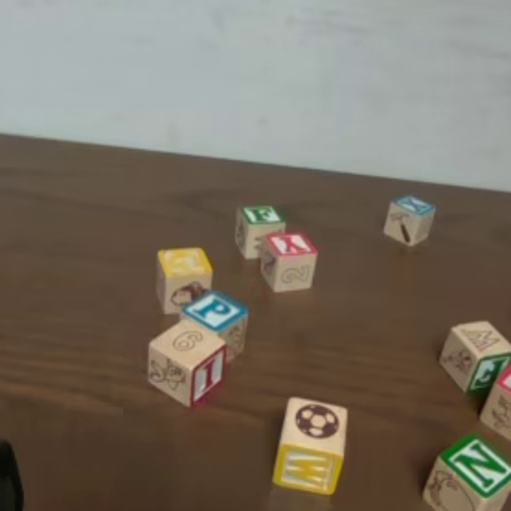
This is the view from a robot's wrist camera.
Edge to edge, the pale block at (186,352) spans 4.3cm.
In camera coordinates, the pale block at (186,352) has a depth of 31.3cm.
